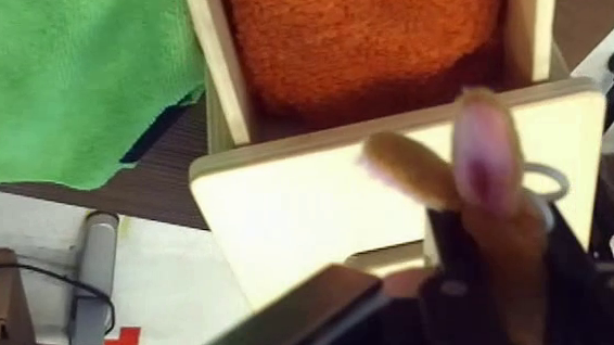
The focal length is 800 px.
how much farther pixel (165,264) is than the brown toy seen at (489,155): 174 cm.
